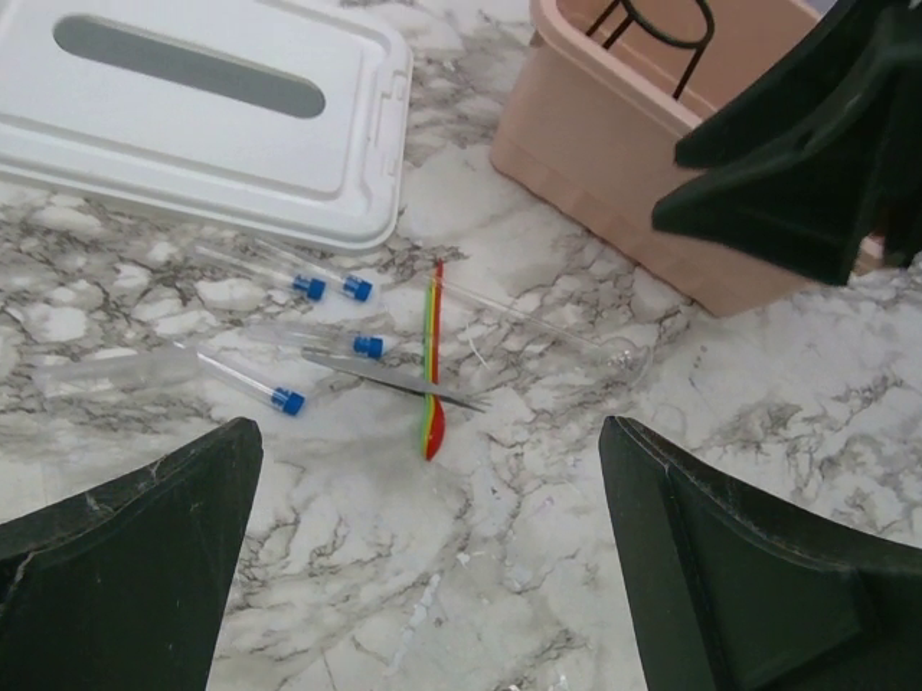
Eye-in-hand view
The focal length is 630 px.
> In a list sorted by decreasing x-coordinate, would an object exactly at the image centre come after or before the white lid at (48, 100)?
before
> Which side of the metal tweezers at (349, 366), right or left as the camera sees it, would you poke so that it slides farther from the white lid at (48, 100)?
left
